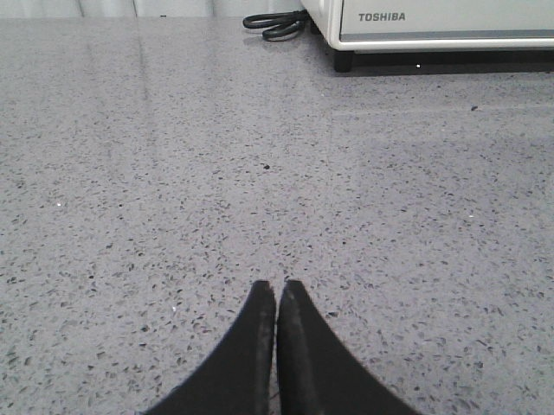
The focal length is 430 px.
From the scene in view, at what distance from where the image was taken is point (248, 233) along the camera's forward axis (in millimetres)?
209

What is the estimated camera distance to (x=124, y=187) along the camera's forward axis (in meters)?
0.241

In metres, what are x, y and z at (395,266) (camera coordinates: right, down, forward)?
(0.052, 0.034, 0.190)

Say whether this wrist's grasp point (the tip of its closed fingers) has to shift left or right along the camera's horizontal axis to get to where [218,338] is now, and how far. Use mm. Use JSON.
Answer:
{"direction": "left", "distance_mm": 22}

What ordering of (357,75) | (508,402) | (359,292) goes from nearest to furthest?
(508,402)
(359,292)
(357,75)

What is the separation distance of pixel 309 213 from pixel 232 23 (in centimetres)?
41.7

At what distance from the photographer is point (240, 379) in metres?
0.069

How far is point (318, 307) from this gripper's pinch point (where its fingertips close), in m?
0.059

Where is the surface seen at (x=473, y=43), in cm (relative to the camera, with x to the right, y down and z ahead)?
(16.2, -12.2, 35.6)

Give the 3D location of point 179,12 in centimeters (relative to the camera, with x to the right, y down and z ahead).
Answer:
(-13.5, -24.6, 59.4)

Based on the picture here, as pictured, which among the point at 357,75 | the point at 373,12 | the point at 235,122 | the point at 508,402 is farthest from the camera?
the point at 357,75

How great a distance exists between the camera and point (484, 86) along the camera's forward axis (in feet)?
1.206

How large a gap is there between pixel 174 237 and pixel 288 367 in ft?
0.456

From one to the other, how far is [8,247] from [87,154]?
0.286ft

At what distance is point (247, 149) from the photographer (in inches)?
10.98

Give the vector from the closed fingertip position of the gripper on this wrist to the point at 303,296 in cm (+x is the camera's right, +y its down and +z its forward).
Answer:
(0.6, -0.8, -1.6)

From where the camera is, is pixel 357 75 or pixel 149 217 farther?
pixel 357 75

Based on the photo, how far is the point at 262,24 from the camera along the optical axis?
0.526m

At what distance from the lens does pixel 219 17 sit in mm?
588

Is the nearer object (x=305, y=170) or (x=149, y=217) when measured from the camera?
(x=149, y=217)

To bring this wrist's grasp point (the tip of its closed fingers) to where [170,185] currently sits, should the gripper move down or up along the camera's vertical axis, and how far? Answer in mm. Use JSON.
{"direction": "up", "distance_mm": 36}

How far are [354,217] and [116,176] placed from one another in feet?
0.455

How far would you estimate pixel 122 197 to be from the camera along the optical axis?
0.763 ft

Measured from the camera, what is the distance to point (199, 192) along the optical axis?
238mm

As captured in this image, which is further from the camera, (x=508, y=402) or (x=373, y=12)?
(x=373, y=12)

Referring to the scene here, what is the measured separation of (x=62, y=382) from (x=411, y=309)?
129 millimetres

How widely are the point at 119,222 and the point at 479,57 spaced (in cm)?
36.5
